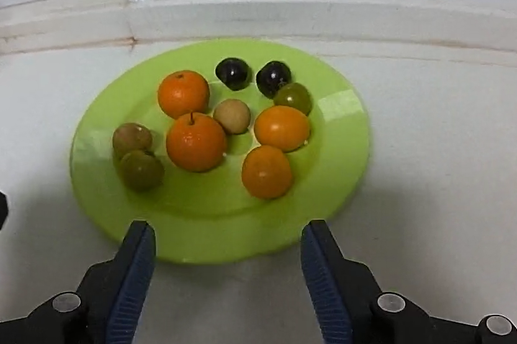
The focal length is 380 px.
Grasp planning: width of the stemmed orange? Answer in centimetres.
Answer:
4.2cm
Kindly provide the distance between the pale brown round fruit at pixel (230, 115) and the round lime-green plastic plate at pixel (337, 104). Answer in centimetres.
Answer:
8.2cm
